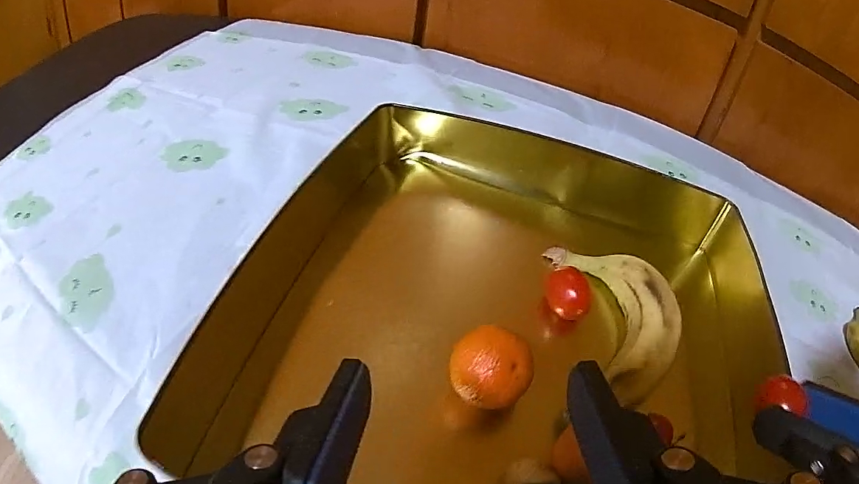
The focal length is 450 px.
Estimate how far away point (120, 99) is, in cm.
37.9
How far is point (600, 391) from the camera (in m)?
0.102
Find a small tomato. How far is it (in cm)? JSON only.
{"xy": [567, 292], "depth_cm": 24.4}
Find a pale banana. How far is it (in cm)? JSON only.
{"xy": [645, 318], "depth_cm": 23.7}
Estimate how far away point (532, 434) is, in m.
0.209
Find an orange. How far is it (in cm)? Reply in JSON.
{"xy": [491, 366], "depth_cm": 19.3}
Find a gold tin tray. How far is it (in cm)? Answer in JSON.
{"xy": [235, 326], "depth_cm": 19.1}
